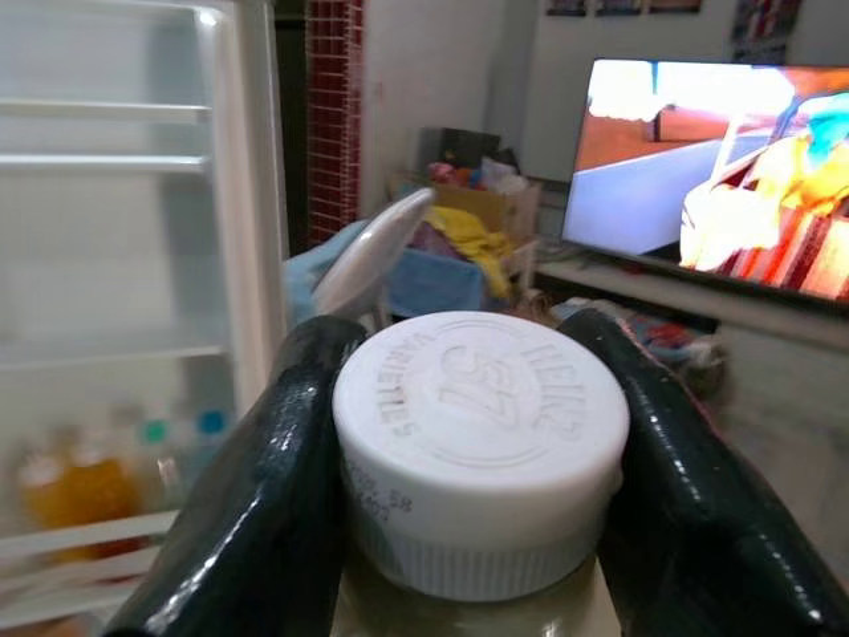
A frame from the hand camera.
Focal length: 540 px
Any idea how wide the white ribbed cap is? (in centimeters) Digits only. -> 3.2
How far off is the white ribbed cap from whoever took this picture? (in centimeters) Digits only. -> 6.2
